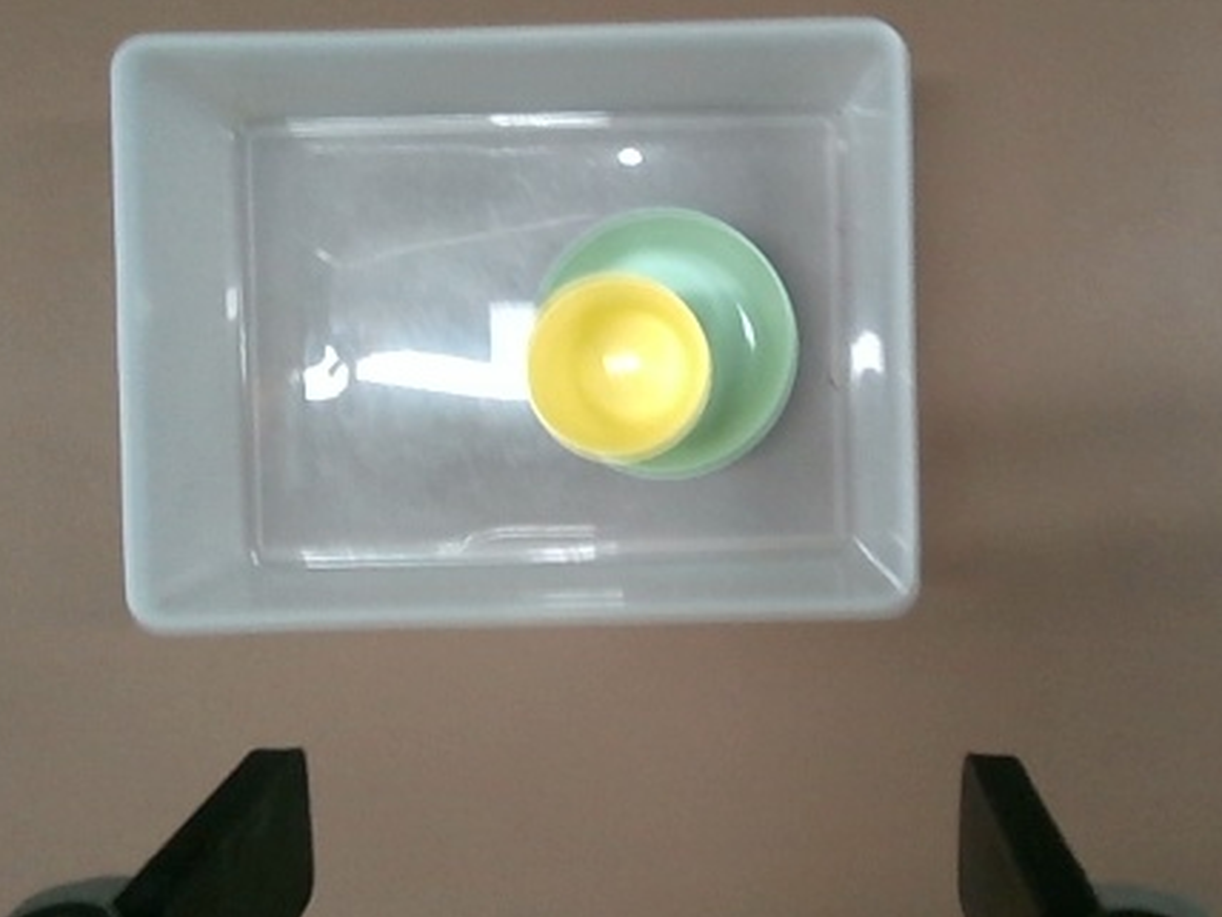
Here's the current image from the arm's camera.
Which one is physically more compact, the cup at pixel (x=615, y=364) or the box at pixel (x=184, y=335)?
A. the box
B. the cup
B
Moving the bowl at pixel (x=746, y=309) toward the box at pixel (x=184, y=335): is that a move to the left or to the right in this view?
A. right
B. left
B
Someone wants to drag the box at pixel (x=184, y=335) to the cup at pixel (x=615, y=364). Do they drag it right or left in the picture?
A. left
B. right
B
